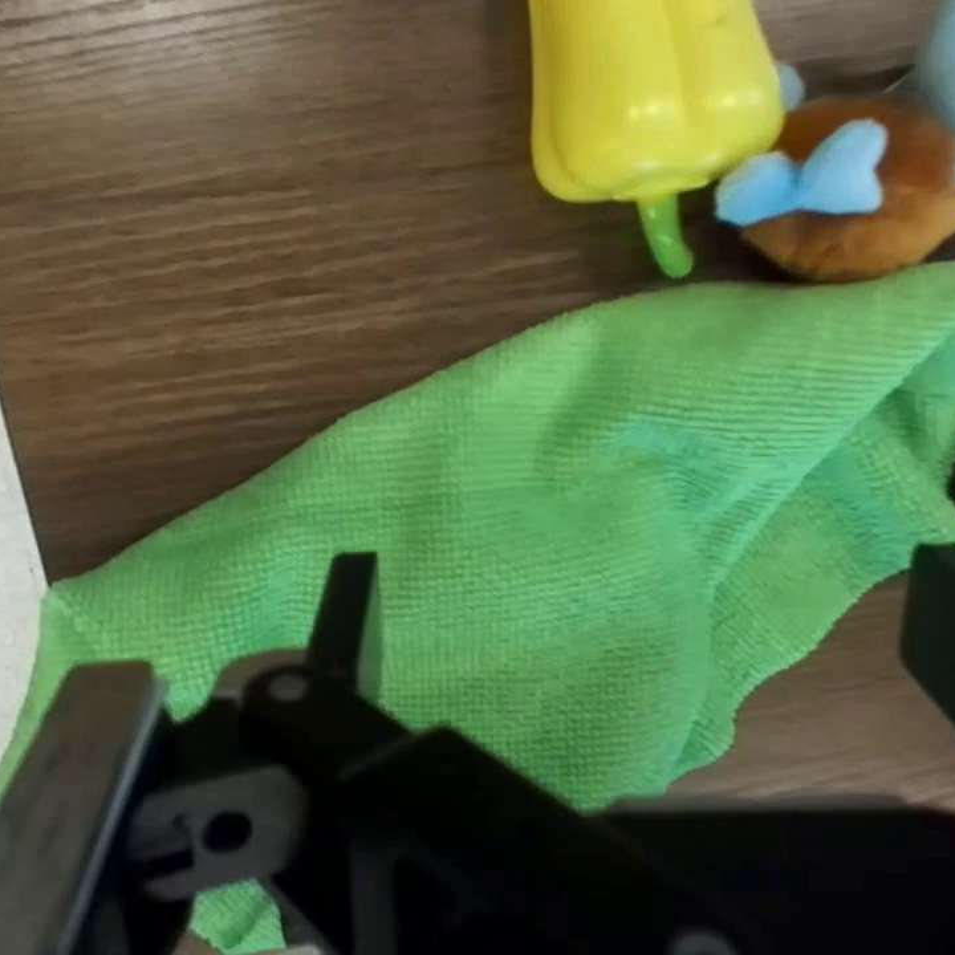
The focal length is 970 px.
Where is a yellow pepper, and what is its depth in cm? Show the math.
Location: (657, 108)
Edge pixels: (532, 138), (775, 138)
Size in pixels = 775 - 532 = 243 px
True size ~ 4.5 cm
Distance = focal length * true size / size in pixels = 970 * 4.5 / 243 = 18.0 cm
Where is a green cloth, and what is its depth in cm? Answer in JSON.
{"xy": [638, 492], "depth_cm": 19.7}
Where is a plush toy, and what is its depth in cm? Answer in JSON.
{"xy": [845, 203], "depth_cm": 17.8}
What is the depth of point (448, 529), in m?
0.196
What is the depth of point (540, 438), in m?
0.200
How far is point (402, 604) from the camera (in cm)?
19.6
